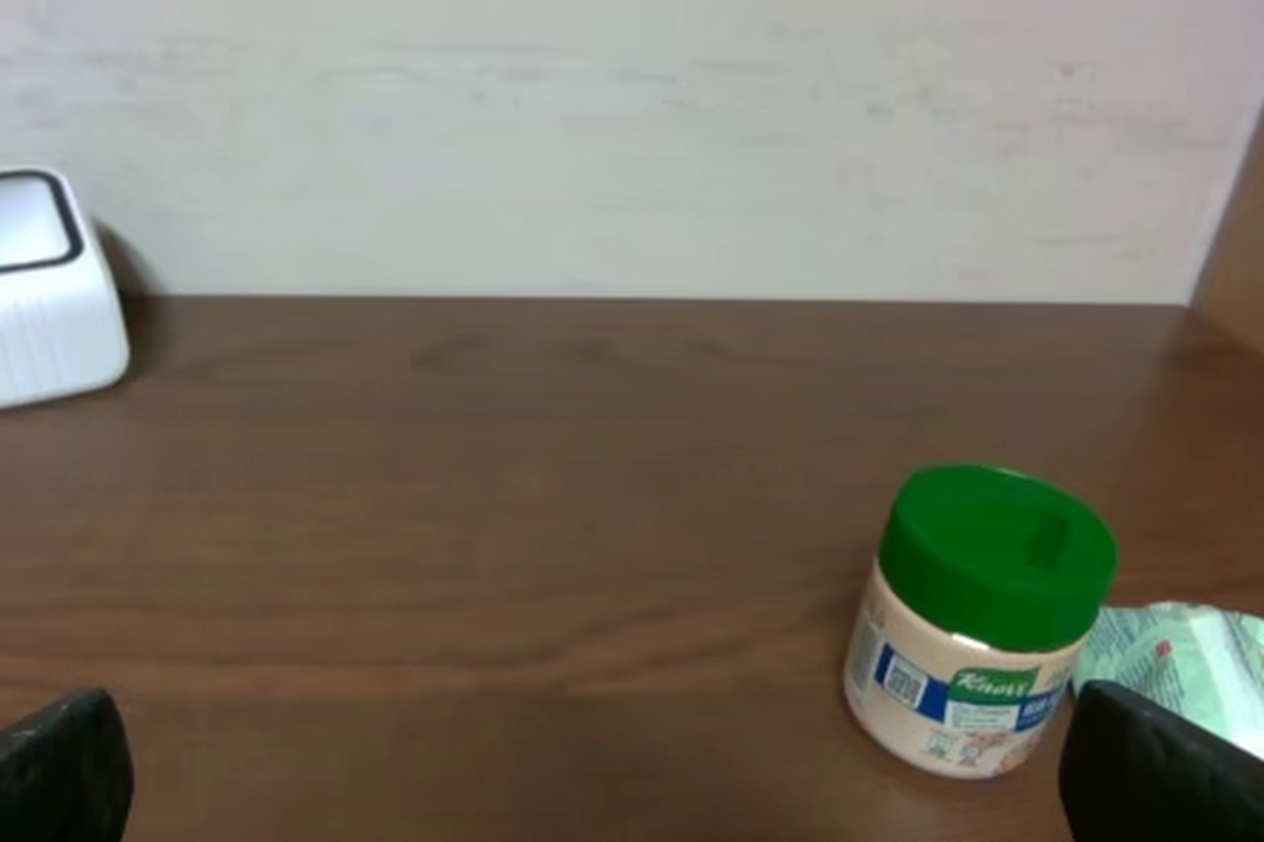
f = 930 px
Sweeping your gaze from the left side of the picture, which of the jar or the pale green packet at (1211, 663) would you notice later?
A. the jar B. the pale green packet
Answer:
B
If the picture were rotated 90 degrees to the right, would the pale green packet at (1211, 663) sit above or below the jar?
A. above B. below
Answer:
B
